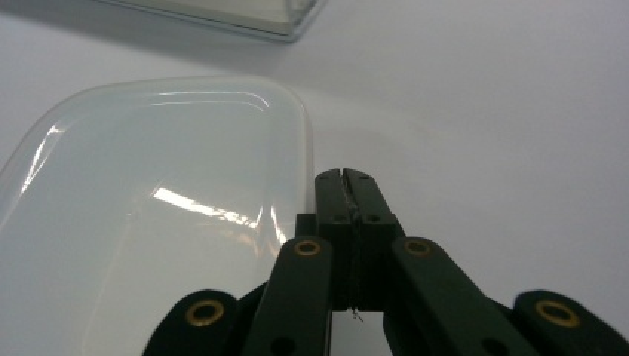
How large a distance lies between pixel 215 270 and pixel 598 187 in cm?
19.9

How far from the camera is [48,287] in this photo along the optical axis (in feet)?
0.531

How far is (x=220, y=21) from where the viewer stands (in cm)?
25.5

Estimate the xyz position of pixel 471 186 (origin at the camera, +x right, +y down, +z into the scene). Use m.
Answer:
(0.084, 0.005, 0.171)

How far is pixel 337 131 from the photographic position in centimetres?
19.7

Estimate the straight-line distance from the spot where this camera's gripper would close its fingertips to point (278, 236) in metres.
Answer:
0.066

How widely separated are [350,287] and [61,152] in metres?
0.217

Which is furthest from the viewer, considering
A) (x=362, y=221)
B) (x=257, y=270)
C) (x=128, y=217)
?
(x=128, y=217)

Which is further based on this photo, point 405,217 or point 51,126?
point 51,126

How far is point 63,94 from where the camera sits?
0.239 m

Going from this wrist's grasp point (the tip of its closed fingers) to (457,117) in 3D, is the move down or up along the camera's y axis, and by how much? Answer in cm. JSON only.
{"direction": "up", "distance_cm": 4.3}

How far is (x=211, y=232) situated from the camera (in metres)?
0.170

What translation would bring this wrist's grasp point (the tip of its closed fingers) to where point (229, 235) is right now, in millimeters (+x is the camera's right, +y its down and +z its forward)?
(-53, 24, 57)

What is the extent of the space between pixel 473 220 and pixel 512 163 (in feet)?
0.141

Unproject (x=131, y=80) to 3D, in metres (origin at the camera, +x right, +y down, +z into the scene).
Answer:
(-0.136, -0.072, 0.239)

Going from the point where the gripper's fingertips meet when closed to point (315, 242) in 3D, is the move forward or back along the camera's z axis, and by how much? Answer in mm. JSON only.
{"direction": "back", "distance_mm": 38}

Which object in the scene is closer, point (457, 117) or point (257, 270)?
point (257, 270)

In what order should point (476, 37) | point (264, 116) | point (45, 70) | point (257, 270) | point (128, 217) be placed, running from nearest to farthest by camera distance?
point (257, 270) → point (128, 217) → point (264, 116) → point (476, 37) → point (45, 70)

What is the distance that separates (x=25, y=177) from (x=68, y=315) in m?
0.102

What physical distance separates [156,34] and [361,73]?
0.575ft

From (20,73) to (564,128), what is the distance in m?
0.389

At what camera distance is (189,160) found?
19.3cm

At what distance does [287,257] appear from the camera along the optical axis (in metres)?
0.069

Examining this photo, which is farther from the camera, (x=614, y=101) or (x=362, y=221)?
(x=614, y=101)

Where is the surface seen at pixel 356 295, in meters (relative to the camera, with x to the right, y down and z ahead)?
(0.010, 0.029, 0.079)

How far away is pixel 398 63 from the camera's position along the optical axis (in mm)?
223

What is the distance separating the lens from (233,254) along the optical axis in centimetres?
16.3
